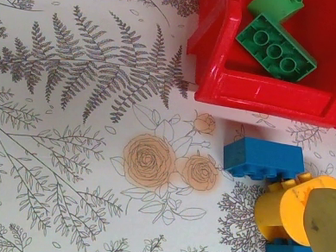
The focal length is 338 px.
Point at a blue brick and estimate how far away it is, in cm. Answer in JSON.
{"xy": [264, 160], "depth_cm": 23.7}
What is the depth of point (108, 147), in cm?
24.5
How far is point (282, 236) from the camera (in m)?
0.24
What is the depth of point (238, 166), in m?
0.25
